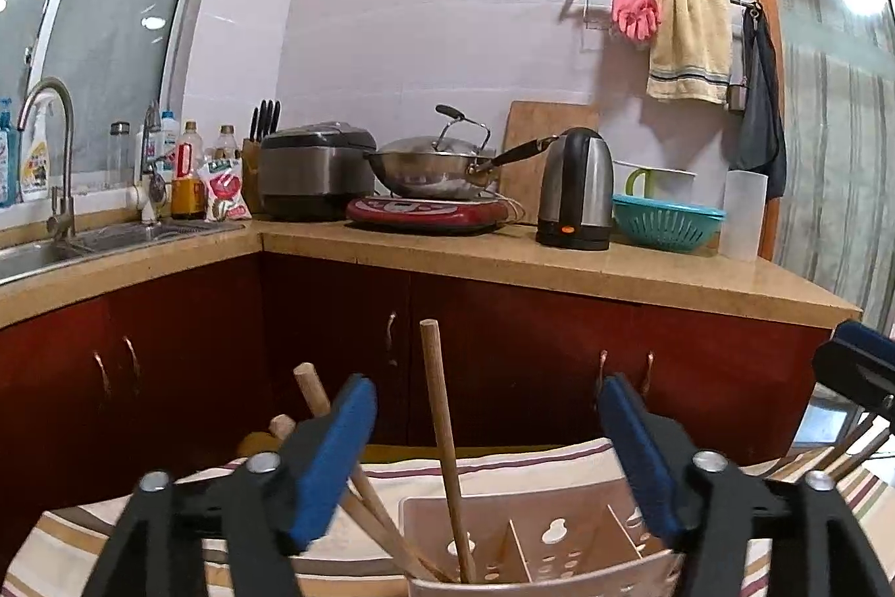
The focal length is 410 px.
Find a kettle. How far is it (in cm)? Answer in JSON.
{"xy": [578, 173], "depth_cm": 69.3}
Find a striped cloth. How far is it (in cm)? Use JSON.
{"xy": [355, 592], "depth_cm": 23.5}
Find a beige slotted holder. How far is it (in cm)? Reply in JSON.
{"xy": [562, 544], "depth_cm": 21.6}
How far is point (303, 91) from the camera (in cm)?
127.2
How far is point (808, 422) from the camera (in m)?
1.184
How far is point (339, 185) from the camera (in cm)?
88.7
